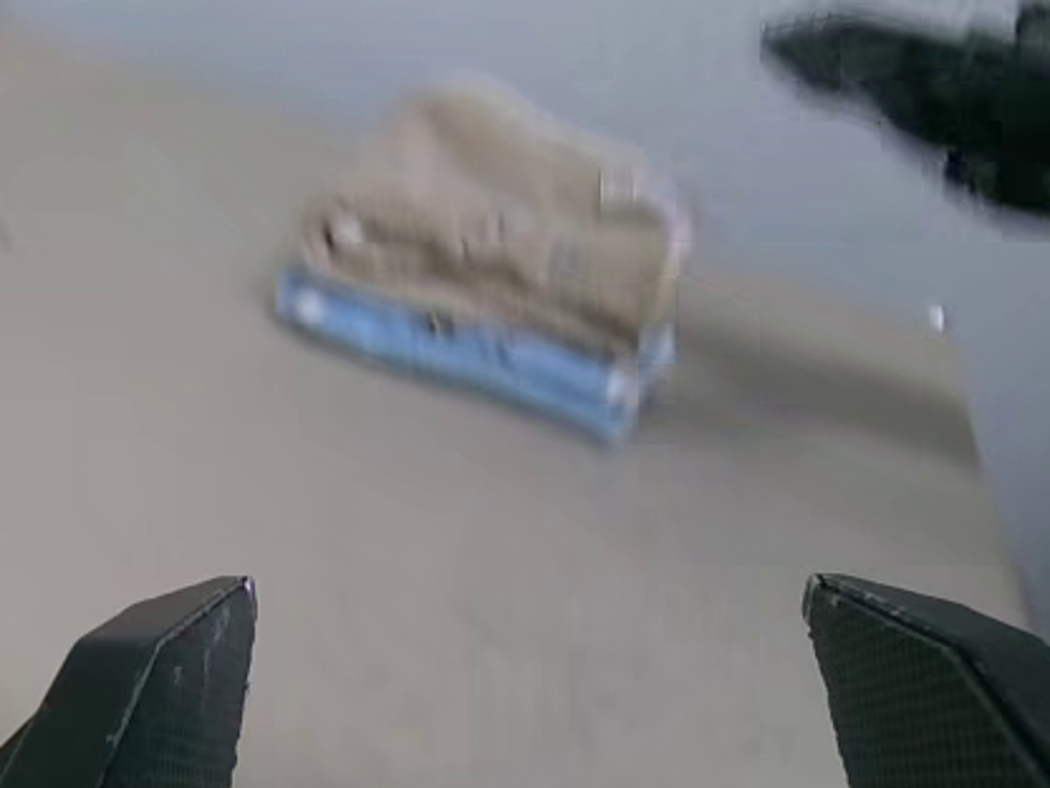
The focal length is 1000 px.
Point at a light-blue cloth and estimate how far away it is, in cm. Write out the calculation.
Pixel: (463, 354)
Opposite edges: (293, 325), (649, 388)
Apparent span = √((649 - 293)² + (388 - 325)²) = 362 px
True span ≈ 15.3 cm
Distance from the camera = focal length × true span / apparent span = 1000 × 15.3 / 362 = 42.3 cm
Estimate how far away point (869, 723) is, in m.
0.091
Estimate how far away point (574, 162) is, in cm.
41.9
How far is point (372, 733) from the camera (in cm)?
23.7
